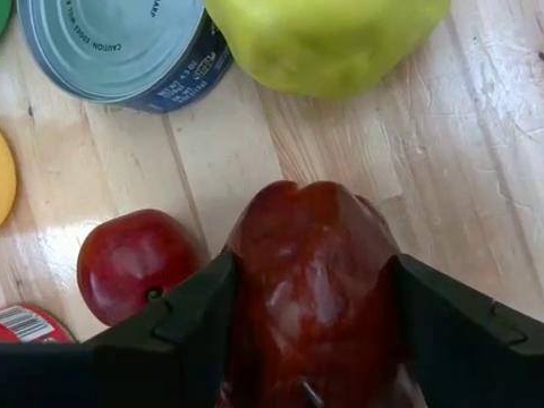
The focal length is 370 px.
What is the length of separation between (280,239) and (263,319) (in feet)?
0.066

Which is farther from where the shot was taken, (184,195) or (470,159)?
(184,195)

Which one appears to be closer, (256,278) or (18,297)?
(256,278)

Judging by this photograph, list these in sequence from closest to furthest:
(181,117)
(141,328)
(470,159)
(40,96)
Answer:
(141,328) → (470,159) → (181,117) → (40,96)

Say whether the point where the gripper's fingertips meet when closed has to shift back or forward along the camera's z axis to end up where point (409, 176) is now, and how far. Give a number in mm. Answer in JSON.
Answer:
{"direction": "forward", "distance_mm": 33}

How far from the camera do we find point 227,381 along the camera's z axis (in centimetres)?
9.2

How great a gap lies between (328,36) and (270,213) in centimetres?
4.8

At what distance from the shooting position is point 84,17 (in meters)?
0.146

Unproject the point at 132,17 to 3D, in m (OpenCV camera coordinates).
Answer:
(-0.053, -0.070, 0.139)

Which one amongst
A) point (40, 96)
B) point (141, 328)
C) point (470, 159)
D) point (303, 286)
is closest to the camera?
point (141, 328)

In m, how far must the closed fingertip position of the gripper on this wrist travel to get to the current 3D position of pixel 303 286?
0.023

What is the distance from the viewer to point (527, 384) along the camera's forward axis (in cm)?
5.3

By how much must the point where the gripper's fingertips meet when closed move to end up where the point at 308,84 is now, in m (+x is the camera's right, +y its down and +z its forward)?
(-0.002, -0.054, 0.000)

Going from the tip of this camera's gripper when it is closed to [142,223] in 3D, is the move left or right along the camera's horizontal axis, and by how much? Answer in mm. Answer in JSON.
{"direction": "left", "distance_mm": 63}

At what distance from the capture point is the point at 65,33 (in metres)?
0.148

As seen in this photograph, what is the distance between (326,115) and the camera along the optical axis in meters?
0.149

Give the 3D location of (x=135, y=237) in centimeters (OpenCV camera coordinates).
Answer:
(-5.1, 1.2, 13.8)

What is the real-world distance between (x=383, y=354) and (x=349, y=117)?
92 millimetres

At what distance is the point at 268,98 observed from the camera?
0.511 ft

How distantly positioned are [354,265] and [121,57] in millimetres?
117

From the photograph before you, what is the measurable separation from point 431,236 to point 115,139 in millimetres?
150

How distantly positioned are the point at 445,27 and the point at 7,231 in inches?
9.32

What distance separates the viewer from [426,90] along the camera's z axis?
0.137 meters

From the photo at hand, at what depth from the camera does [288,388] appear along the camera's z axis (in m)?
0.081

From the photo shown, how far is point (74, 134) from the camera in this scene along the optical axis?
0.188 m

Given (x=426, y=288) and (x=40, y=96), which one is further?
(x=40, y=96)

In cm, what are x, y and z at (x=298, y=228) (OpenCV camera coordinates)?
(0.7, 0.6, 9.6)
